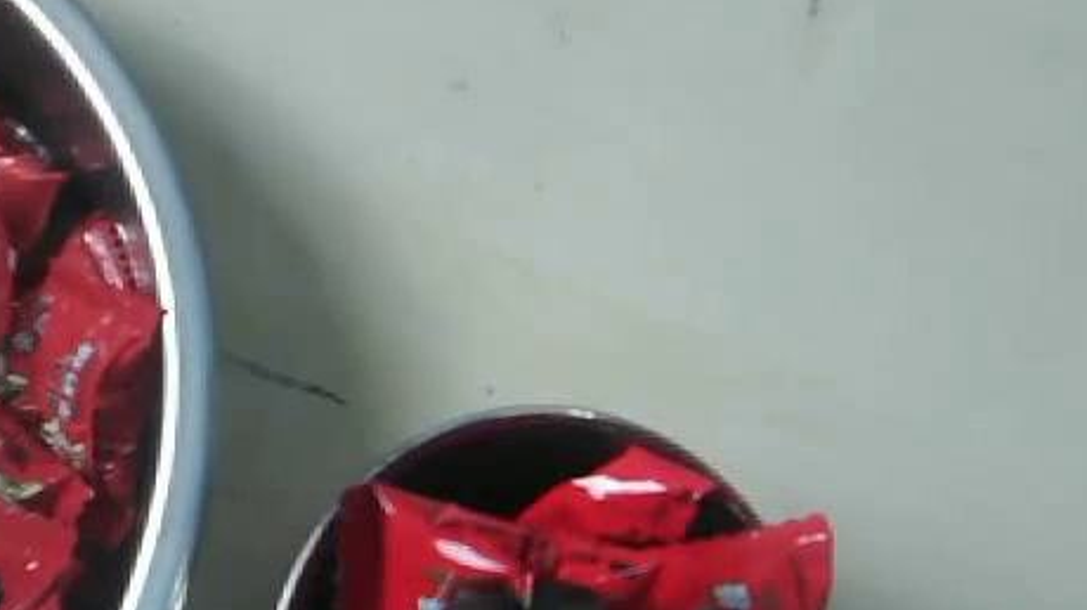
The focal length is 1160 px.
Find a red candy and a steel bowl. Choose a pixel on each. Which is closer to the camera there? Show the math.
Red candy: at (641, 502), depth ≈ 14.3 cm
Steel bowl: at (27, 43), depth ≈ 20.9 cm
Depths: 14.3 < 20.9
Closer: red candy
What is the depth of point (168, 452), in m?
0.18
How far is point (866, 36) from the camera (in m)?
0.26
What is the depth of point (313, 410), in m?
0.23
